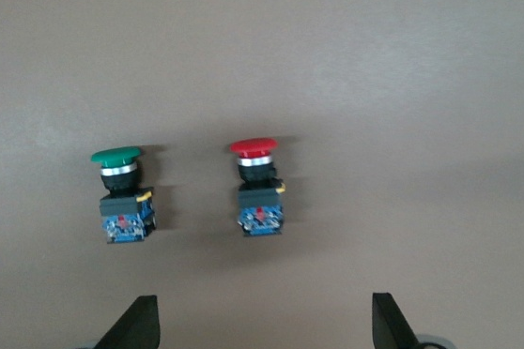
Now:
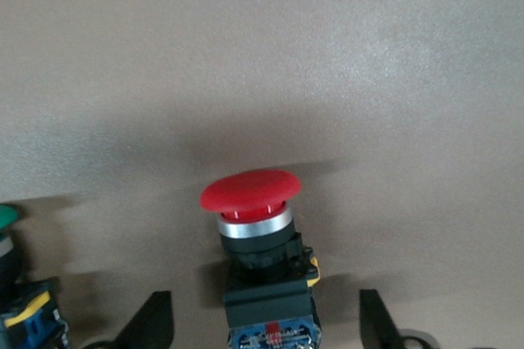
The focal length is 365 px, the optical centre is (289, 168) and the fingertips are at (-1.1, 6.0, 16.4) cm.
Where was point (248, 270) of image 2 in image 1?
[249, 181]
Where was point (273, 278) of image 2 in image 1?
[261, 186]
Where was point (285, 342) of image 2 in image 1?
[265, 218]
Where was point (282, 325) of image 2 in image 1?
[263, 209]
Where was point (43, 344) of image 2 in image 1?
[146, 218]
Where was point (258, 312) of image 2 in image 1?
[252, 202]
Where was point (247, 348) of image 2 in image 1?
[247, 220]
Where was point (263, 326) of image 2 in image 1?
[255, 209]
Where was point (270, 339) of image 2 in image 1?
[258, 216]
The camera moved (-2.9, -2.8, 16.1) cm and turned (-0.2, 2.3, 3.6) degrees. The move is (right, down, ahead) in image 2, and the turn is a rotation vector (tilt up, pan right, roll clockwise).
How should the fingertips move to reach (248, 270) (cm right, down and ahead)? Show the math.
In image 1: (249, 181)
Lens distortion: small
Corrected for the turn = (249, 181) rotated by (0.2, -2.3, -3.6) degrees = (235, 183)
Shift in y = 183 − 270 = -87 px
Pixels from centre = 183 − 168 = 15 px
Depth = (focal length × move down − pixels from centre × move ahead) / shift = (365 × (-2.8) − 15 × 16.1) / (-87) = (-1022 − 241.5) / (-87) = -1263.5 / (-87) = 14.5 cm
Right of the camera = (x − centre x) × depth / focal length = (248 − 289) × 14.5 / 365 = -1.6 cm
Down from the camera = (y − centre y) × depth / focal length = (270 − 168) × 14.5 / 365 = 4.1 cm
Offset = (right, down, depth) − fingertips = (-1.6, 4.1, 14.5) − (-1.1, 6.0, 16.4) = (-0.5, -1.9, -1.9) cm
Between the fingers? no
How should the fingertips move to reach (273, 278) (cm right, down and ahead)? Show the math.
In image 1: (261, 186)
Lens distortion: small
Corrected for the turn = (261, 186) rotated by (0.2, -2.3, -3.6) degrees = (247, 187)
Shift in y = 187 − 278 = -91 px
Pixels from centre = 187 − 168 = 19 px
Depth = (focal length × move down − pixels from centre × move ahead) / shift = (365 × (-2.8) − 19 × 16.1) / (-91) = (-1022 − 305.9) / (-91) = -1327.9 / (-91) = 14.6 cm
Right of the camera = (x − centre x) × depth / focal length = (273 − 289) × 14.6 / 365 = -0.6 cm
Down from the camera = (y − centre y) × depth / focal length = (278 − 168) × 14.6 / 365 = 4.4 cm
Offset = (right, down, depth) − fingertips = (-0.6, 4.4, 14.6) − (-1.1, 6.0, 16.4) = (0.5, -1.6, -1.8) cm
Between the fingers? maybe
